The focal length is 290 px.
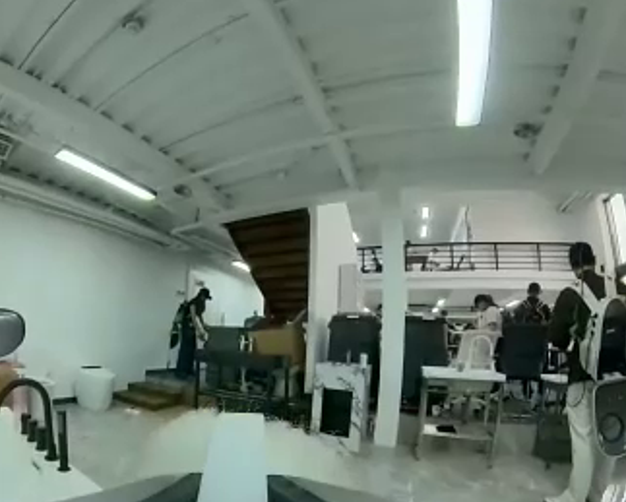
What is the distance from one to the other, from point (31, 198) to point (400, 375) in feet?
14.390

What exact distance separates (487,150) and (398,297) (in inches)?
68.59

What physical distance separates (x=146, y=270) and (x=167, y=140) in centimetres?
242.2

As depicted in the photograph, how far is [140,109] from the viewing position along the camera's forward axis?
2.233m

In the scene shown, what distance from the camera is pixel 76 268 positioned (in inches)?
121.62

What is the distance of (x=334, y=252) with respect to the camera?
4.232 m

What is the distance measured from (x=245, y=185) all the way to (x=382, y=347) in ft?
8.213

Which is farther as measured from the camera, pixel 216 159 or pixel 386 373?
pixel 216 159

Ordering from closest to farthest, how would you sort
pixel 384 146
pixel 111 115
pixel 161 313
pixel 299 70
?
pixel 299 70, pixel 111 115, pixel 384 146, pixel 161 313

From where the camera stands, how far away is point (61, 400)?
8.040ft

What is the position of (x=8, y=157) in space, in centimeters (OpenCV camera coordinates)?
(-321.3, -132.3, 224.4)

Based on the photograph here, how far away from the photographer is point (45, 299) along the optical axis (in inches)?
102.18

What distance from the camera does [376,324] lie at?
3.244m

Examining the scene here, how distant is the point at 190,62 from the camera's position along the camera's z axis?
192.1 centimetres

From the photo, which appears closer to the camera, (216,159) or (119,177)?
(119,177)

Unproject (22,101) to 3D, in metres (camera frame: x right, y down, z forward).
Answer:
(-2.033, -1.325, 1.530)

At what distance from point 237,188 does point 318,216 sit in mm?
1093

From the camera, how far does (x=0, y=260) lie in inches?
85.40

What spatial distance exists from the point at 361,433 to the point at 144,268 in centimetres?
393.9

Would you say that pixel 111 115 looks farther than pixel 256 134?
No

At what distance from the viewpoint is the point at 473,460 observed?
215.4 centimetres

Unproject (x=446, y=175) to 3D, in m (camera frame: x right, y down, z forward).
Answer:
(1.410, -0.825, 3.188)

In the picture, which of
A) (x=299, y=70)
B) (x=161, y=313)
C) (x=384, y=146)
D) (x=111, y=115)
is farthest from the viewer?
(x=161, y=313)
